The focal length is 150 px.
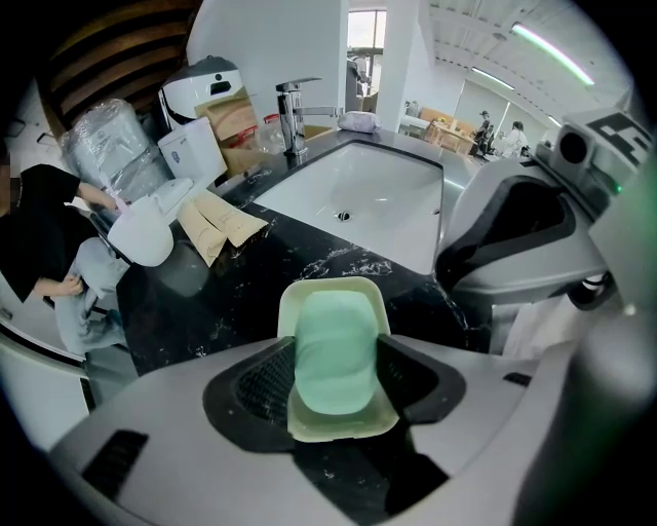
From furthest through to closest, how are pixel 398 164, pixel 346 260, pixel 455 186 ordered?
pixel 398 164, pixel 455 186, pixel 346 260

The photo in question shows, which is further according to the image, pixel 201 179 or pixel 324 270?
pixel 201 179

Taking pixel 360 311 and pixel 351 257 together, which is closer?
pixel 360 311

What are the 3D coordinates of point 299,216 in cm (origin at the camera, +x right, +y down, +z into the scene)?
(-8.2, -11.8, 37.3)

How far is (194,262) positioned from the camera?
0.554 ft

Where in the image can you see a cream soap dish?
(331, 293)

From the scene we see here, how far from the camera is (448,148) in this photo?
2.65 metres

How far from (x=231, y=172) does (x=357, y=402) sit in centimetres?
114.5

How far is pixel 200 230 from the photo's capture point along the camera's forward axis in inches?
6.80

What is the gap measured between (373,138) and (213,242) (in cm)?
59.7

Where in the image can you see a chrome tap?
[296,112]

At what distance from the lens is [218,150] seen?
24.74 inches

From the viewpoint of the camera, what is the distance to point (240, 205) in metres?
0.23

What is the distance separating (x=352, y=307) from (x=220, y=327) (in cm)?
13.4

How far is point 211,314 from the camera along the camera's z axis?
0.443ft

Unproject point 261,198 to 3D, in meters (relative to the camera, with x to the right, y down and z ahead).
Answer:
(-0.129, -0.119, 0.258)

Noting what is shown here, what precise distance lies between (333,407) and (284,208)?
1.090ft

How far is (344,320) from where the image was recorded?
0.09m

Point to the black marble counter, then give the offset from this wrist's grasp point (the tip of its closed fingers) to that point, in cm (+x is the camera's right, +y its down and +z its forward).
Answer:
(196, 299), offset (-16.2, -1.3, 3.3)

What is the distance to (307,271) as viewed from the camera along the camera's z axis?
16.5 centimetres
